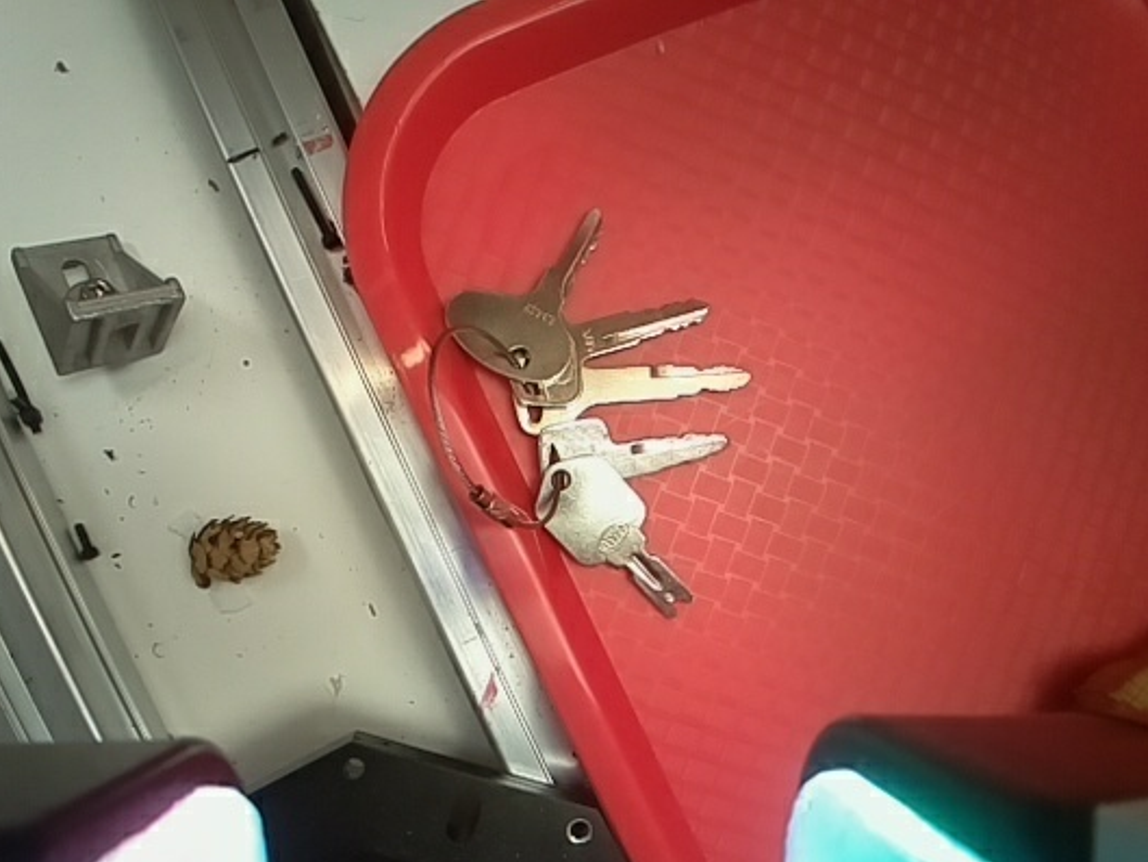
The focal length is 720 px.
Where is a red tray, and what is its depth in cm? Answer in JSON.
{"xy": [975, 322], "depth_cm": 19.8}
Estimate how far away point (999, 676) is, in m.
0.20
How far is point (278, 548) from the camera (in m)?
0.20
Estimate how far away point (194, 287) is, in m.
0.21
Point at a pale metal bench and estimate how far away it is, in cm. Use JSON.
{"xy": [109, 196], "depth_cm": 20.2}
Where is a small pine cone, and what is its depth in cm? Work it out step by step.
Position in the image: (231, 550)
Opposite edges: (190, 556), (281, 543)
Span in pixels = sqrt((281 - 190)^2 + (556 - 543)^2) = 92 px
True span ≈ 2.5 cm
Distance = focal length * true span / span in pixels = 720 * 2.5 / 92 = 19.6 cm
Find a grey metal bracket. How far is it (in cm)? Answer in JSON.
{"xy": [105, 300], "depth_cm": 17.1}
